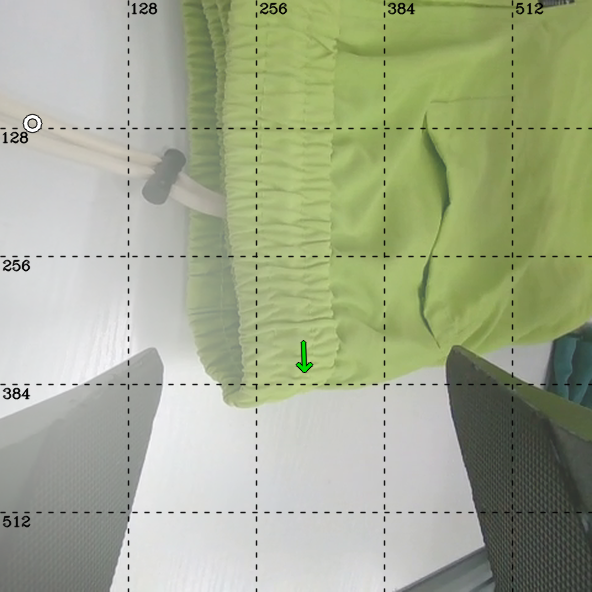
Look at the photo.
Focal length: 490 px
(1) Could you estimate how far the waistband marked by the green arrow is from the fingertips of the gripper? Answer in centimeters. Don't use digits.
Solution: three centimetres
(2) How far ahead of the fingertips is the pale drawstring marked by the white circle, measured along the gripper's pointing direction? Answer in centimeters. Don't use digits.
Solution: five centimetres
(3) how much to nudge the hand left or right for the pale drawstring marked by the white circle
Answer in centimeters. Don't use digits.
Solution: eight centimetres left
